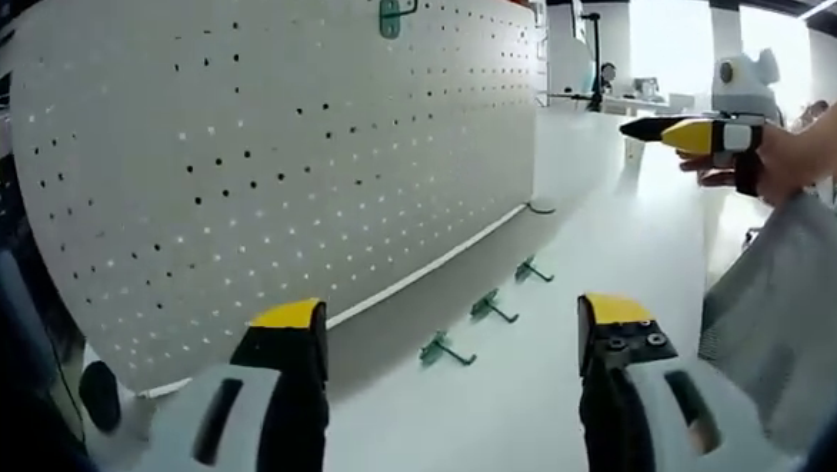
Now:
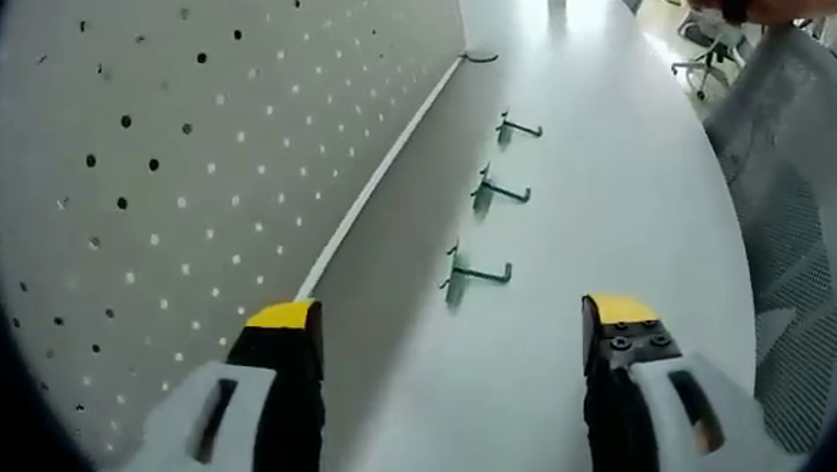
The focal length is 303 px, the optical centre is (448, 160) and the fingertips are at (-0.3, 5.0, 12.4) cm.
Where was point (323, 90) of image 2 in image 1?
[384, 211]
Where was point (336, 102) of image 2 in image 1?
[389, 222]
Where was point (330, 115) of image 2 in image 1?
[382, 230]
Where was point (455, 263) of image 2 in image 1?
[438, 339]
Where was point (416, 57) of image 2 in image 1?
[477, 198]
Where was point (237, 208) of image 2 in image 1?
[297, 260]
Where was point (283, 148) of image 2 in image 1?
[341, 239]
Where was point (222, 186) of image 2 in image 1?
[292, 244]
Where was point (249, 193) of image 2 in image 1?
[307, 255]
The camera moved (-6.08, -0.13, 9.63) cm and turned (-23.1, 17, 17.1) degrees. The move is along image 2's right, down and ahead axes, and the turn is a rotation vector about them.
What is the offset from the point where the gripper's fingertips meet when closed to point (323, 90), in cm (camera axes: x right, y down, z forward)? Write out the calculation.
Same point in image 1: (384, 211)
Lens distortion: too large to triangulate
Depth: about 20.2 cm
Right of the camera: about -9.1 cm
Down from the camera: about -5.1 cm
From the fingertips = (right, down, depth) - fingertips = (-9.1, -5.1, 20.2) - (-0.3, 5.0, 12.4) = (-8.8, -10.1, 7.8) cm
Between the fingers? no
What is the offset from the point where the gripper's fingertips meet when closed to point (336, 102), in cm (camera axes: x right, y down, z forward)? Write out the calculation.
Same point in image 1: (389, 222)
Lens distortion: too large to triangulate
Depth: about 21.7 cm
Right of the camera: about -8.6 cm
Down from the camera: about -4.5 cm
From the fingertips = (right, down, depth) - fingertips = (-8.6, -4.5, 21.7) - (-0.3, 5.0, 12.4) = (-8.3, -9.5, 9.3) cm
Between the fingers? no
